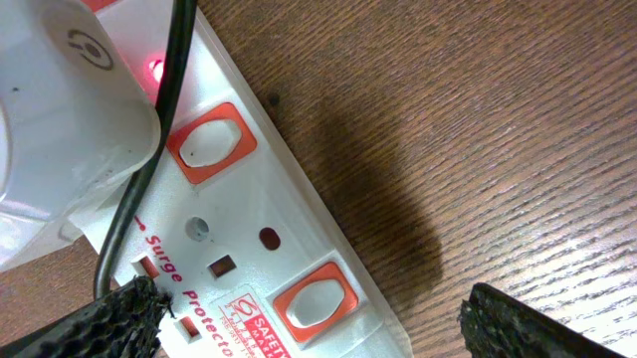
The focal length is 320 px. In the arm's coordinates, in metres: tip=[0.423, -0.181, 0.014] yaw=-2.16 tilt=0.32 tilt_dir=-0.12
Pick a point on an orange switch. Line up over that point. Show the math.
Orange switch: pixel (314, 297)
Going straight down, the gripper lands at: (314, 296)
Gap right in the picture ≈ 0.000 m
Gap up in the picture ≈ 0.001 m
Picture right, in the arm's axes = (cos(yaw), sin(yaw)) = (cos(-2.16), sin(-2.16)) = (-0.556, -0.831)
Picture up, in the arm's axes = (-sin(yaw), cos(yaw)) = (0.831, -0.556)
Move = gap right · picture right + gap up · picture up = 0.000 · (-0.556, -0.831) + 0.001 · (0.831, -0.556) = (0.001, -0.001) m
New position = tip + move = (0.423, -0.181) + (0.001, -0.001) = (0.424, -0.182) m
Length of the move = √(0.001² + (-0.001)²) = 0.001 m
Lined up already (within 0.02 m)? 0.001 < 0.02, so yes
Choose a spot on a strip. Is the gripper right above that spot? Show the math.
Strip: pixel (249, 229)
Going straight down, the gripper lands at: (314, 296)
Gap right in the picture ≈ -0.017 m
Gap up in the picture ≈ 0.021 m
Picture right, in the arm's axes = (cos(yaw), sin(yaw)) = (cos(-2.16), sin(-2.16)) = (-0.556, -0.831)
Picture up, in the arm's axes = (-sin(yaw), cos(yaw)) = (0.831, -0.556)
Move = gap right · picture right + gap up · picture up = -0.017 · (-0.556, -0.831) + 0.021 · (0.831, -0.556) = (0.027, 0.002) m
New position = tip + move = (0.423, -0.181) + (0.027, 0.002) = (0.450, -0.179) m
Length of the move = √(0.027² + 0.002²) = 0.027 m
Lined up (within 0.02 m)? 0.027 ≥ 0.02, so no
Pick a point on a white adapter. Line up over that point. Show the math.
White adapter: pixel (60, 99)
Going straight down, the gripper lands at: (314, 296)
Gap right in the picture ≈ -0.041 m
Gap up in the picture ≈ 0.053 m
Picture right, in the arm's axes = (cos(yaw), sin(yaw)) = (cos(-2.16), sin(-2.16)) = (-0.556, -0.831)
Picture up, in the arm's axes = (-sin(yaw), cos(yaw)) = (0.831, -0.556)
Move = gap right · picture right + gap up · picture up = -0.041 · (-0.556, -0.831) + 0.053 · (0.831, -0.556) = (0.067, 0.005) m
New position = tip + move = (0.423, -0.181) + (0.067, 0.005) = (0.490, -0.176) m
Length of the move = √(0.067² + 0.005²) = 0.067 m
Lined up already (within 0.02 m)? 0.067 ≥ 0.02, so no
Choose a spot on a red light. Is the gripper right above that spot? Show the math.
Red light: pixel (154, 69)
Going straight down, the gripper lands at: (314, 296)
Gap right in the picture ≈ -0.044 m
Gap up in the picture ≈ 0.066 m
Picture right, in the arm's axes = (cos(yaw), sin(yaw)) = (cos(-2.16), sin(-2.16)) = (-0.556, -0.831)
Picture up, in the arm's axes = (-sin(yaw), cos(yaw)) = (0.831, -0.556)
Move = gap right · picture right + gap up · picture up = -0.044 · (-0.556, -0.831) + 0.066 · (0.831, -0.556) = (0.079, 0.000) m
New position = tip + move = (0.423, -0.181) + (0.079, 0.000) = (0.502, -0.181) m
Length of the move = √(0.079² + 0.000²) = 0.079 m
Lined up (within 0.02 m)? 0.079 ≥ 0.02, so no
